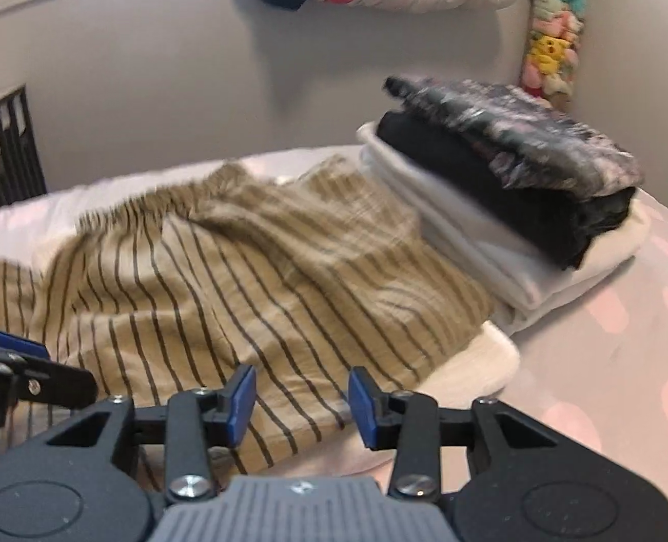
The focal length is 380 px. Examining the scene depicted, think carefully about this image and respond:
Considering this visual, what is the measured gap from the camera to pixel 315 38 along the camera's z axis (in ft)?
3.91

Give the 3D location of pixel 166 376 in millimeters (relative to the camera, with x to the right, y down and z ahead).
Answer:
(-74, 47, 155)

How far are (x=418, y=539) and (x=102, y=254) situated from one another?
0.22m

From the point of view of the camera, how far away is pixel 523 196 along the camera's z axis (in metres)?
0.25

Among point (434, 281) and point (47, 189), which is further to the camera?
point (47, 189)

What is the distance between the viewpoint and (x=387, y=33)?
1262 mm

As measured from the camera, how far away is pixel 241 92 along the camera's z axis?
48.15 inches

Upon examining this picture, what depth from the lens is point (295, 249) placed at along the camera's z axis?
212mm

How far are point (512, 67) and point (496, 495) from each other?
6.676ft

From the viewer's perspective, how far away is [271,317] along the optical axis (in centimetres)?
18.7

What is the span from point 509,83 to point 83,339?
202.6 centimetres

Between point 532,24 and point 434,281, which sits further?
point 532,24

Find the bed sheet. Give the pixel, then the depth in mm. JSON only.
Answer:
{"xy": [619, 349], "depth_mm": 305}

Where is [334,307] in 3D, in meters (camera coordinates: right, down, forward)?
(0.000, 0.018, 0.193)

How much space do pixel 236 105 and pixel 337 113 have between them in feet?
1.29

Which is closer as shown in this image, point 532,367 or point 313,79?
point 532,367

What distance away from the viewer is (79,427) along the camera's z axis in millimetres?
68

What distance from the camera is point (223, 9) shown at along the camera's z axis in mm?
1018
